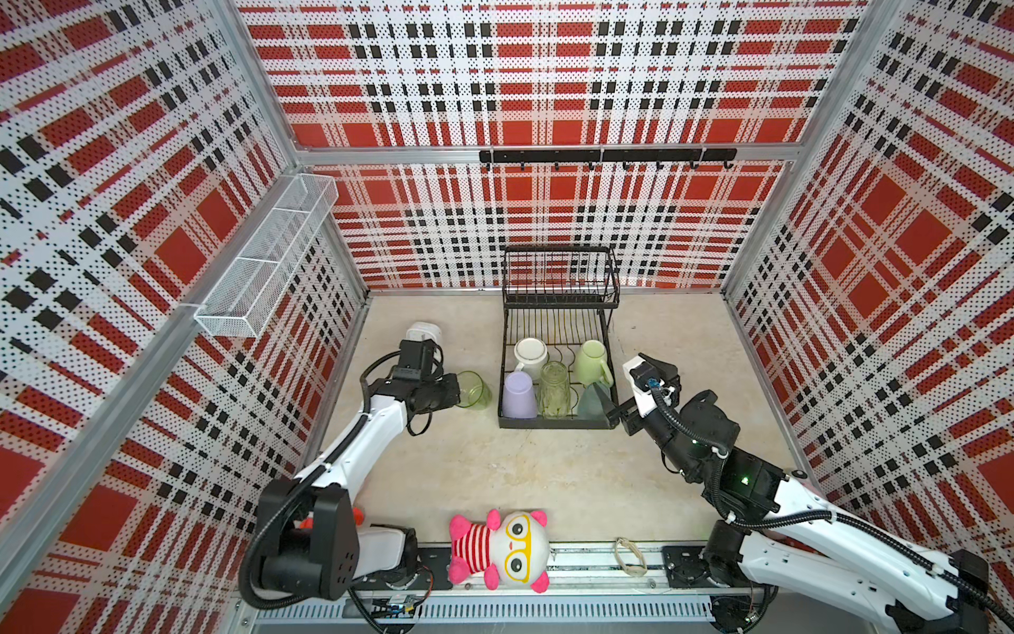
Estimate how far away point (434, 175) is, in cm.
97.4
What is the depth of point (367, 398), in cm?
57.6
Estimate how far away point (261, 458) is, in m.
0.812
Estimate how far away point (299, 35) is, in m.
0.749
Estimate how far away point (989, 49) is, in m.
0.562
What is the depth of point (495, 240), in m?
1.147
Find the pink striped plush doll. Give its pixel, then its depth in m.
(514, 548), 0.702 m
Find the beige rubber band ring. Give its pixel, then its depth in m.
(635, 571), 0.731 m
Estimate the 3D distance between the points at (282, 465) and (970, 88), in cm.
143.7
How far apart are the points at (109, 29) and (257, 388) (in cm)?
60.2
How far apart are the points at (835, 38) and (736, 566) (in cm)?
99.6
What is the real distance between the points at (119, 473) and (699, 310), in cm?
131.1
